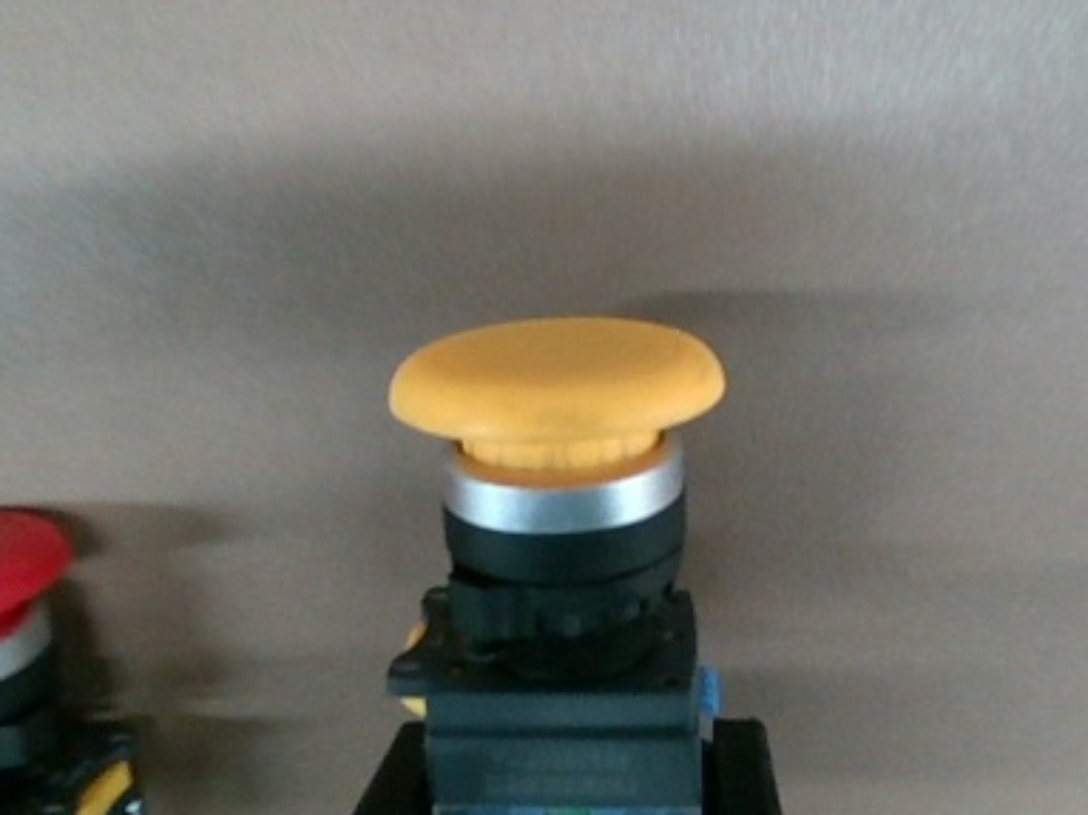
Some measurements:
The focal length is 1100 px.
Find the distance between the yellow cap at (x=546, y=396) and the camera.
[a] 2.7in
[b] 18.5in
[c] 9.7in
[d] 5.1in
[d] 5.1in
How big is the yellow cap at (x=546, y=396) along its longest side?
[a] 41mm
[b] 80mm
[a] 41mm
